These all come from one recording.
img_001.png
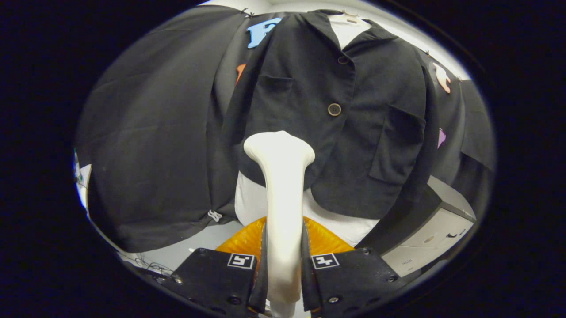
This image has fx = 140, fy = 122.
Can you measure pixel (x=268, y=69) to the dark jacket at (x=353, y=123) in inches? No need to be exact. 9
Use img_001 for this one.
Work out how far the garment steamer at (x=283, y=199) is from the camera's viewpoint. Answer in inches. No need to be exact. 5
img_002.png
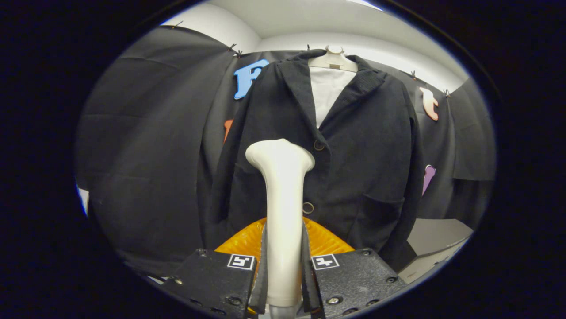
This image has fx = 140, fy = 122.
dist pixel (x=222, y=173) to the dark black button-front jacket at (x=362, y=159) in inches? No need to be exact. 12
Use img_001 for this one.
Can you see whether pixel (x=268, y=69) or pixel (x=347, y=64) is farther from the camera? pixel (x=268, y=69)
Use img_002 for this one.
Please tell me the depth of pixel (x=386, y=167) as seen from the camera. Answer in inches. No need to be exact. 9
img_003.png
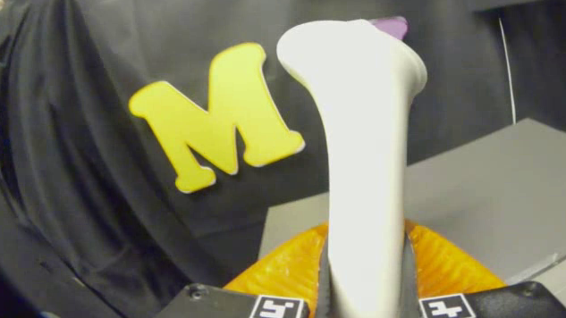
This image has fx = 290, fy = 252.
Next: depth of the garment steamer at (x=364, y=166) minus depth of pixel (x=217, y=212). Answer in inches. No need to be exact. -25
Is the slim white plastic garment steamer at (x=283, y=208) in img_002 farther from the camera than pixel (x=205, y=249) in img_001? Yes
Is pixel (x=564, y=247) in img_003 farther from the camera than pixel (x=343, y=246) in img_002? Yes
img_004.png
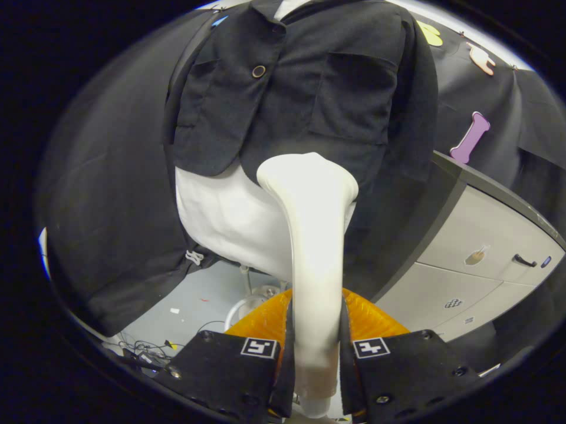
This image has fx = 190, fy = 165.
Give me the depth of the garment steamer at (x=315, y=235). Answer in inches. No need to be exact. 5
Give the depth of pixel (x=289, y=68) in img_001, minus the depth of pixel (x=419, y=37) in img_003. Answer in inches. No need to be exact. -15
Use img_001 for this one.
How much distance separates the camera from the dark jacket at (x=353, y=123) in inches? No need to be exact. 9
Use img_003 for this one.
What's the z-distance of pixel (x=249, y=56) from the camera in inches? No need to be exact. 24
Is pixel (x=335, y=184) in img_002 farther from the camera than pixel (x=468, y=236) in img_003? No
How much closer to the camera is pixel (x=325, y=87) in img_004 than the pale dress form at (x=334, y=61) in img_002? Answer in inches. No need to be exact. 3
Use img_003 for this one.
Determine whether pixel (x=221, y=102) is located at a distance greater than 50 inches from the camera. No
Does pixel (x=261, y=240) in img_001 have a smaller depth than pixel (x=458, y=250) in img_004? Yes
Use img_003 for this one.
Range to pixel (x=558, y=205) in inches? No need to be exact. 9
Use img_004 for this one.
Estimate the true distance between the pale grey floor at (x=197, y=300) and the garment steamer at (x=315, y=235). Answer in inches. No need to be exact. 53
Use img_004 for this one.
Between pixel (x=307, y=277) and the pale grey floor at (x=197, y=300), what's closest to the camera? pixel (x=307, y=277)
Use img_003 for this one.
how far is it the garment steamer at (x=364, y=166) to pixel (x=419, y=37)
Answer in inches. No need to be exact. 26
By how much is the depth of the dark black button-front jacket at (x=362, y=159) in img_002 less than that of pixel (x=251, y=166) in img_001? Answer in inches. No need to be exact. 2
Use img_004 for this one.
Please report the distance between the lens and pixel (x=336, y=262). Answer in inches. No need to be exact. 5
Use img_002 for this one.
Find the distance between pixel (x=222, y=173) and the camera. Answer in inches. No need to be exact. 12
